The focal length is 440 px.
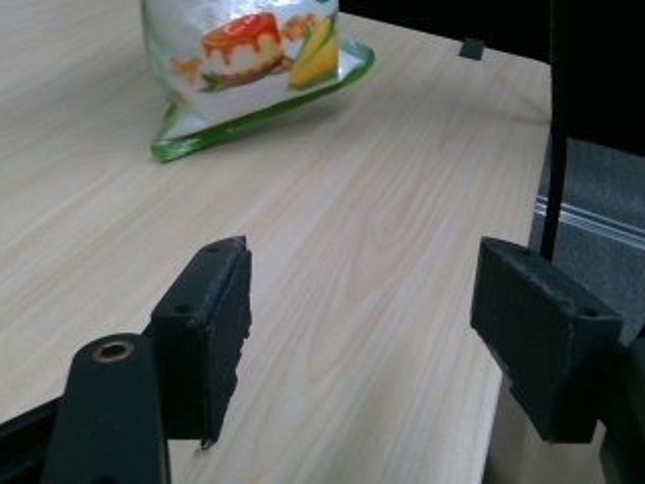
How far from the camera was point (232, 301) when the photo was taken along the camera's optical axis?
0.280ft

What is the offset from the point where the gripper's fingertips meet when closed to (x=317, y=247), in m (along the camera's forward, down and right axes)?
(0.109, -0.004, -0.013)

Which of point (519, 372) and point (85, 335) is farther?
point (85, 335)

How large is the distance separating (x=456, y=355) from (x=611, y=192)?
1.336 m

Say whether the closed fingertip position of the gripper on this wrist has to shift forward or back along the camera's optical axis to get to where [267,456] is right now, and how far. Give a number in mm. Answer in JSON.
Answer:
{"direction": "forward", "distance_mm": 36}

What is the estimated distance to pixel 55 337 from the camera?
0.570ft

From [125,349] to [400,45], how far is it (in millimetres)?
419

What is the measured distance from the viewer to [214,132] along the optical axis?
0.877ft

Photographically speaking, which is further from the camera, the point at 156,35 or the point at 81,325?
the point at 156,35

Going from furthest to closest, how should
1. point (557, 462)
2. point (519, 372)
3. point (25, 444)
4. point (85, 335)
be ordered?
1. point (557, 462)
2. point (85, 335)
3. point (519, 372)
4. point (25, 444)

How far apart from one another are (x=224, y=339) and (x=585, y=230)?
49.63 inches

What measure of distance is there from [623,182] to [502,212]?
132.2 centimetres

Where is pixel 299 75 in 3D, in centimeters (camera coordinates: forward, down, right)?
(26.7, -10.2, -1.4)

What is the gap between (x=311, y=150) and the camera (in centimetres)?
28.2

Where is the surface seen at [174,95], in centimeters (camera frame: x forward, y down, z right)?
(25.6, -8.6, -8.7)

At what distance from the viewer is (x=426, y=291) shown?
0.676ft

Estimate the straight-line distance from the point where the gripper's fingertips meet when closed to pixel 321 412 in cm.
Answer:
7.5

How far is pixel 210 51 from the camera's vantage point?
239 millimetres

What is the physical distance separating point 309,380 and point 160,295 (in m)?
0.076

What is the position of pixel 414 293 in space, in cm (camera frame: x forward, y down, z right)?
(20.5, 2.4, 4.3)

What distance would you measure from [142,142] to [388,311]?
18.7cm

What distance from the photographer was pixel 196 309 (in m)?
0.072

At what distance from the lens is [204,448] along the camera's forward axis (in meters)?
0.149

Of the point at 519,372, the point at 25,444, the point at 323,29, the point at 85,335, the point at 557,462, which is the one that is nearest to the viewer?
the point at 25,444

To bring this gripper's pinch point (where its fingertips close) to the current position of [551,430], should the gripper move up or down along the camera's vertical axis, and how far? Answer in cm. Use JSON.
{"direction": "down", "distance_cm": 2.6}

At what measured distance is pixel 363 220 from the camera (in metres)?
0.238

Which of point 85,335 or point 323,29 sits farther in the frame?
point 323,29
